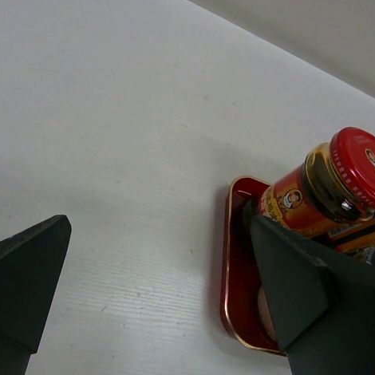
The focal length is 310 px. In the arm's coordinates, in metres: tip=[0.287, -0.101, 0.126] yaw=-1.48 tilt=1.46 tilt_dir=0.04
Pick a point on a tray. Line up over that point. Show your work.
Tray: pixel (231, 271)
Going straight down, the gripper lands at: (99, 283)
Offset right in the picture ≈ 0.116 m
Offset up in the picture ≈ 0.023 m
Picture right, in the arm's axes = (cos(yaw), sin(yaw)) = (cos(-1.48), sin(-1.48)) = (0.091, -0.996)
Picture up, in the arm's axes = (-sin(yaw), cos(yaw)) = (0.996, 0.091)
Move = offset right × picture right + offset up × picture up = 0.116 × (0.091, -0.996) + 0.023 × (0.996, 0.091) = (0.033, -0.113) m
New position = tip + move = (0.287, -0.101) + (0.033, -0.113) = (0.320, -0.214) m
Length of the move = √(0.033² + (-0.113)²) = 0.118 m
Lined up already (within 0.02 m)? 0.118 ≥ 0.02, so no
